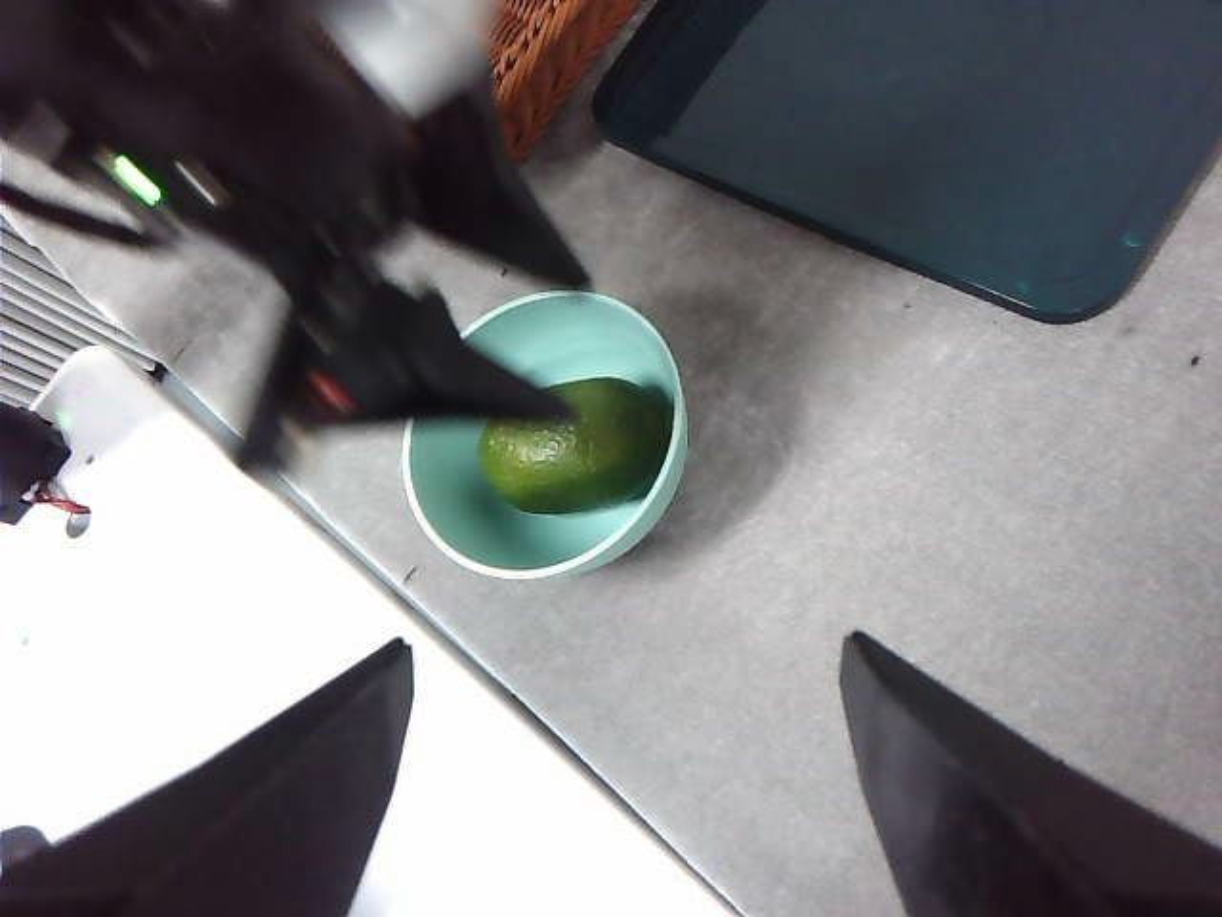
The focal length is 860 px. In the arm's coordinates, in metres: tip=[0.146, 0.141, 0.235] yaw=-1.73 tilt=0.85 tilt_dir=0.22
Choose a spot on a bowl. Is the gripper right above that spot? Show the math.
Bowl: pixel (461, 518)
Where the gripper would land: (863, 762)
Error right in the picture ≈ -0.145 m
Error up in the picture ≈ 0.093 m
Picture right, in the arm's axes = (cos(yaw), sin(yaw)) = (cos(-1.73), sin(-1.73)) = (-0.159, -0.987)
Picture up, in the arm's axes = (-sin(yaw), cos(yaw)) = (0.987, -0.159)
Move = error right · picture right + error up · picture up = -0.145 · (-0.159, -0.987) + 0.093 · (0.987, -0.159) = (0.115, 0.128) m
Target = tip + move = (0.146, 0.141) + (0.115, 0.128) = (0.261, 0.269) m
Distance to move = √(0.115² + 0.128²) = 0.172 m
Lined up (within 0.02 m)? 0.172 ≥ 0.02, so no
